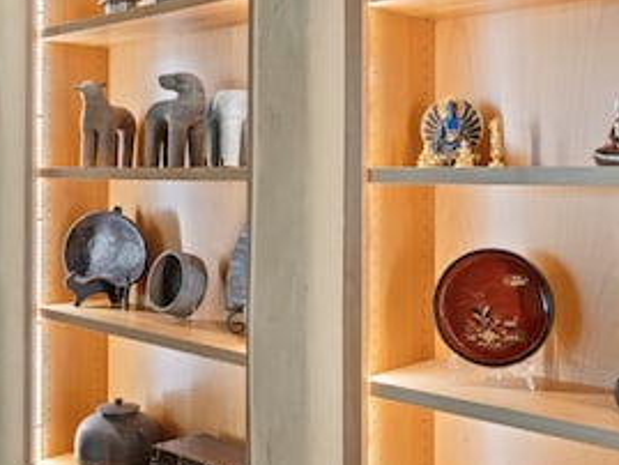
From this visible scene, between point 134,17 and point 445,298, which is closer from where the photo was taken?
point 445,298

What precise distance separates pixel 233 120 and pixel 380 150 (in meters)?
0.61

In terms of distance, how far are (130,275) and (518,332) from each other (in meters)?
1.37

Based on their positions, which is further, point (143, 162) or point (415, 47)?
point (143, 162)

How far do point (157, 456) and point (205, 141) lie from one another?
0.89 m

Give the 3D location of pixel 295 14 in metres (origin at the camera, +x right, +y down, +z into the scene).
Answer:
(-0.03, -0.47, 1.83)

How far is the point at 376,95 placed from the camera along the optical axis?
1.88 metres

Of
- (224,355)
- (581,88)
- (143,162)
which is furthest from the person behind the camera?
(143,162)

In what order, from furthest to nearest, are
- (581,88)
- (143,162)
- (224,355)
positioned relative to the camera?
(143,162) > (224,355) > (581,88)

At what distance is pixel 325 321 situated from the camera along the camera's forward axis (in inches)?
73.5

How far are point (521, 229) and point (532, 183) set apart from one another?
1.04 feet

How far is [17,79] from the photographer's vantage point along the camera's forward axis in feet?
8.98

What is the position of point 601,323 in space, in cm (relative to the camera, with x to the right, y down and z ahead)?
(60, 19, 182)

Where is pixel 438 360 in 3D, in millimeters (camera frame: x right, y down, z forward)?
(300, 295, 2050)

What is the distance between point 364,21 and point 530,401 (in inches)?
33.3

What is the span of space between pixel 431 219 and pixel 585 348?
1.46 ft

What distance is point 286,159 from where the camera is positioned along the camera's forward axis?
187 cm

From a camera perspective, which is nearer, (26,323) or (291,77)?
(291,77)

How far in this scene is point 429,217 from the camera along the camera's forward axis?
6.69ft

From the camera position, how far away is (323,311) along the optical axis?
1865 mm

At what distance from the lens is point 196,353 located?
2231mm

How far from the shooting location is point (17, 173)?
108 inches

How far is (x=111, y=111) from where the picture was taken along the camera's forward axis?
8.74 feet
